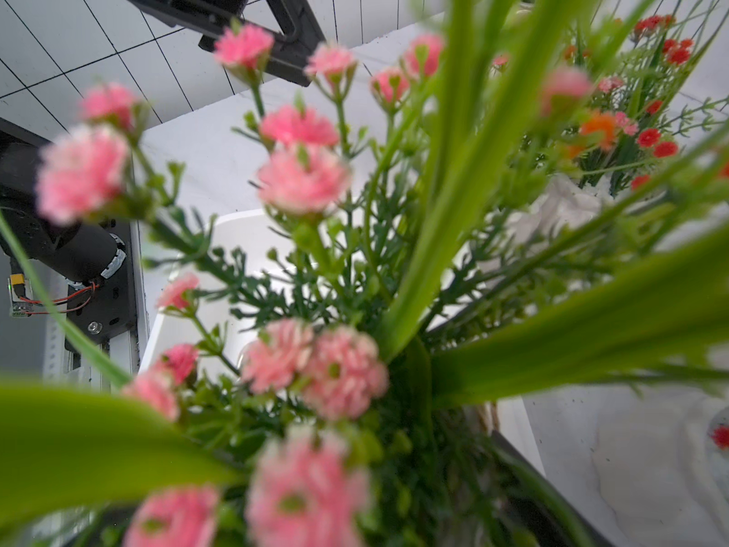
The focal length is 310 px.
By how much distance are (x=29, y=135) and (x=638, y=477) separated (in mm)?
539

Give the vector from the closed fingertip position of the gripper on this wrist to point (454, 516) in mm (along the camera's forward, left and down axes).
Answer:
(-27, -26, -1)

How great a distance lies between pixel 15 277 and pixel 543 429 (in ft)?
1.703

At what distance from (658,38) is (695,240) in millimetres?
242

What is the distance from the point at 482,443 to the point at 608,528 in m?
0.225

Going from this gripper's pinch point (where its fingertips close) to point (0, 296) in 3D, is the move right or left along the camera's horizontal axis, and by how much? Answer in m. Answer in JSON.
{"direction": "left", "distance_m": 0.434}

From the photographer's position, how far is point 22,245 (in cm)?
26.2

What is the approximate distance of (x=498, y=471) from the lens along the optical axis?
0.267 feet

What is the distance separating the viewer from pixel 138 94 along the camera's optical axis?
0.493 metres

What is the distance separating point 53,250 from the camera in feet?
0.887

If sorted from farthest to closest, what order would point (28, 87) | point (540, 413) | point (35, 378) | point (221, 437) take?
point (28, 87) > point (35, 378) > point (540, 413) > point (221, 437)

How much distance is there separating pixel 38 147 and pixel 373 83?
1.117 ft

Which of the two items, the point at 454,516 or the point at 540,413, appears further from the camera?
the point at 540,413

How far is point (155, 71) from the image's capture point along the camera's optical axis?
48.4cm

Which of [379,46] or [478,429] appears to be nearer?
[478,429]

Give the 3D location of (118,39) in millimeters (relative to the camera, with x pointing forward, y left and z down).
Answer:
(438, 377, -335)

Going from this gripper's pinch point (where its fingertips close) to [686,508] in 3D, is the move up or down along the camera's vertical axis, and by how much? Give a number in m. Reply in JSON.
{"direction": "down", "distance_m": 0.091}

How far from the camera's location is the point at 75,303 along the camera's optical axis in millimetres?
312

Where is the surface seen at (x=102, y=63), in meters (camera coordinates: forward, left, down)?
(0.446, 0.411, -0.308)

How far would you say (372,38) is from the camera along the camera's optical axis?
0.623 meters

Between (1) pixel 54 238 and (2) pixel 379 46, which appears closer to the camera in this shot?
(1) pixel 54 238

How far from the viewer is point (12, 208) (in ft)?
0.770

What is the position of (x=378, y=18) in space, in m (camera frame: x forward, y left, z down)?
(0.602, -0.026, -0.466)

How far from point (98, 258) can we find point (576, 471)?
464mm

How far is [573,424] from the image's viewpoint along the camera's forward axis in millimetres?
242

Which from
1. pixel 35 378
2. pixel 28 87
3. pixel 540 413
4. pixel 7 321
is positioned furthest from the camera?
pixel 28 87

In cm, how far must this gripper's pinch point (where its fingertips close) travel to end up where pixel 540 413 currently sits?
21.3
